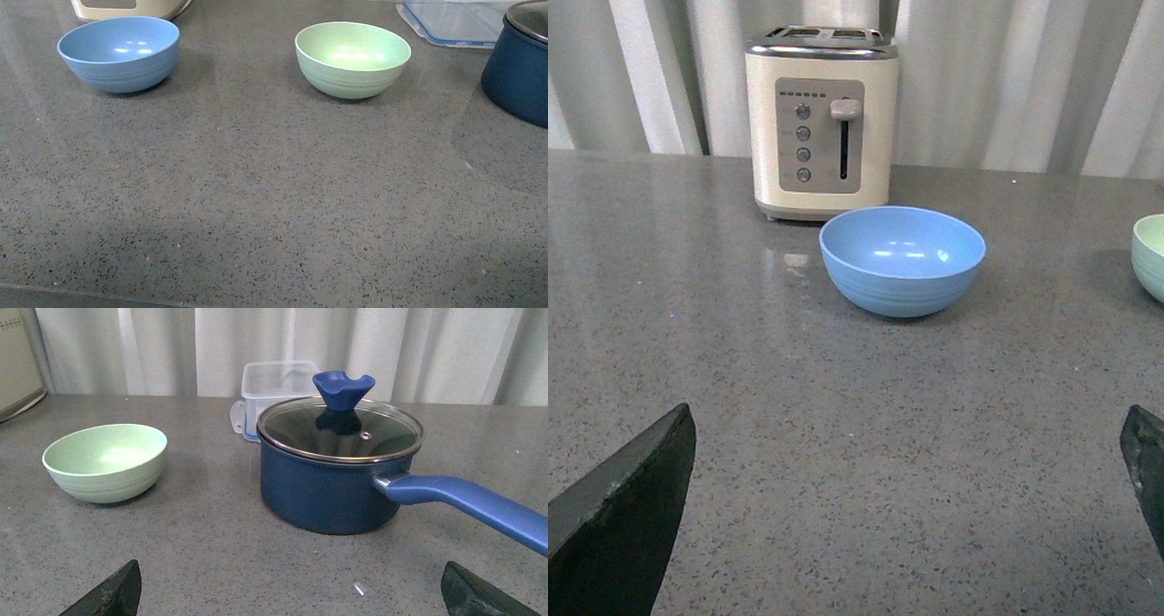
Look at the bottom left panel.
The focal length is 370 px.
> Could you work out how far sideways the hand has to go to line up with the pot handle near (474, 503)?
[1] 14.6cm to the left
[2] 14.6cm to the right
[2]
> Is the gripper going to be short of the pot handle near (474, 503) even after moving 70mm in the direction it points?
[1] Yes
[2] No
[1]
